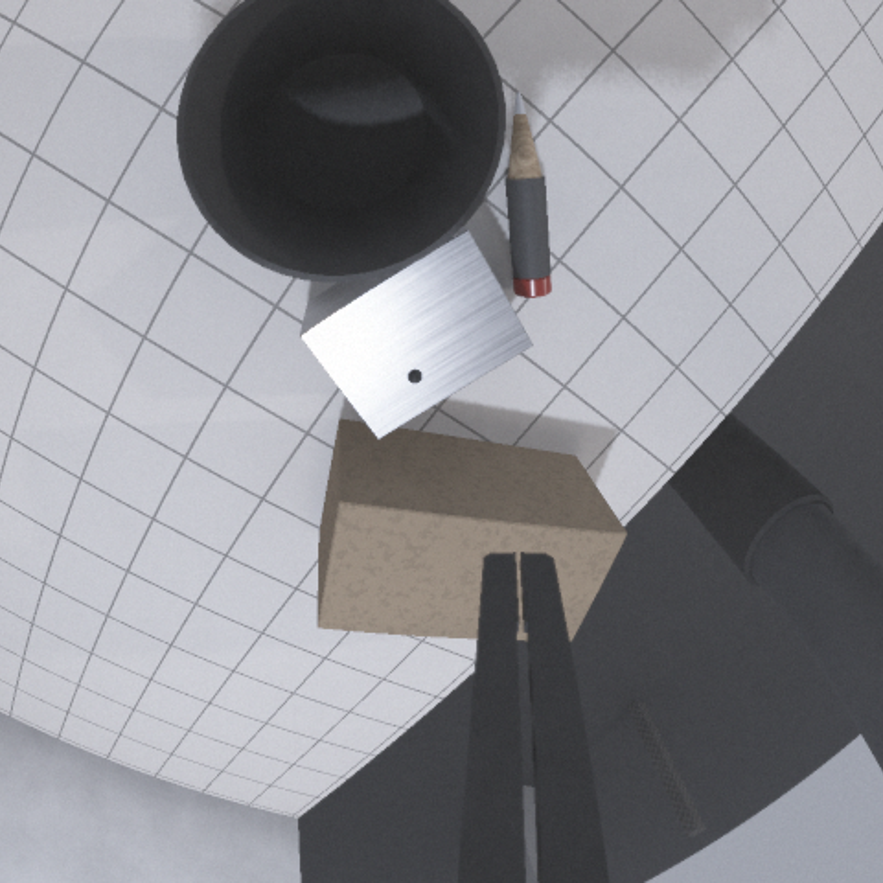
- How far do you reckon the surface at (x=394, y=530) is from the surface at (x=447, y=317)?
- 9.1 cm
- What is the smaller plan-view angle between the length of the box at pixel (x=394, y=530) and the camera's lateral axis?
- 14 deg
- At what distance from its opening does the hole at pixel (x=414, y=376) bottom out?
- 1.1 cm
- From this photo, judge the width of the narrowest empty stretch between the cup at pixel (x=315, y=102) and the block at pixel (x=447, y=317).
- 1.7 cm
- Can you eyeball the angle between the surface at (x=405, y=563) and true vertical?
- 90 deg
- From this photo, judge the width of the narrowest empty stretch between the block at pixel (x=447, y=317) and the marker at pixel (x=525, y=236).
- 0.8 cm
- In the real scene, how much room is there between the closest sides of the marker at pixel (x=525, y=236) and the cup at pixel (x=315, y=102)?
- 3.5 cm
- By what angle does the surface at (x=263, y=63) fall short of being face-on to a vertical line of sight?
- 85 deg
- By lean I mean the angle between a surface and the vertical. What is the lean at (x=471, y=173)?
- 5 deg
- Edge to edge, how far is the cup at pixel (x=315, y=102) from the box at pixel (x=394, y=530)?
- 9.8 cm
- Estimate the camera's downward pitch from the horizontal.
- 60 deg
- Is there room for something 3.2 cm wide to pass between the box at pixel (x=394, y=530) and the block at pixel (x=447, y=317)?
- no
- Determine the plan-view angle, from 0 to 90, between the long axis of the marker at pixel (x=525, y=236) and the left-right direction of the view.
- 83 deg
